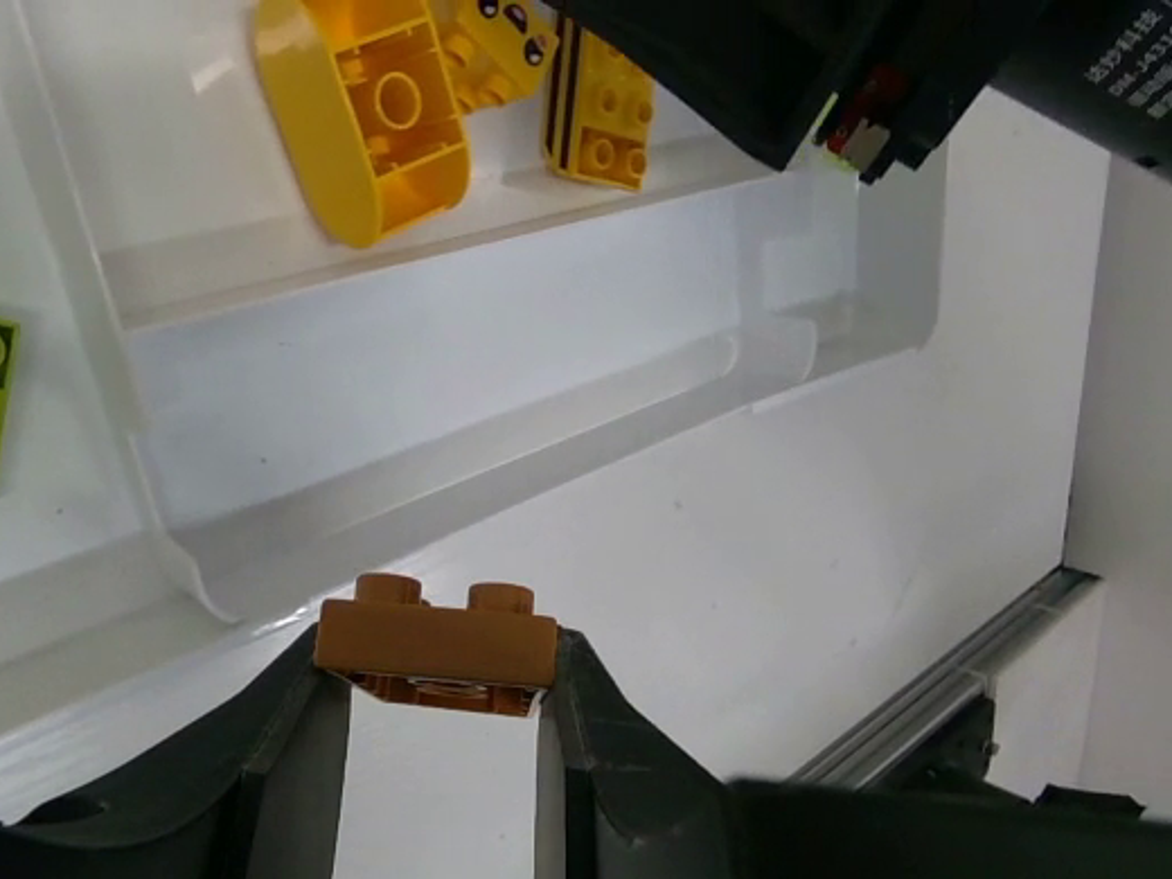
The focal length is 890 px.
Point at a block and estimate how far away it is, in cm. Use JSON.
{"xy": [600, 91], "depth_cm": 27.7}
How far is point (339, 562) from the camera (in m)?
0.288
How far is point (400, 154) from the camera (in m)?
0.225
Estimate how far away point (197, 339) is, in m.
0.244
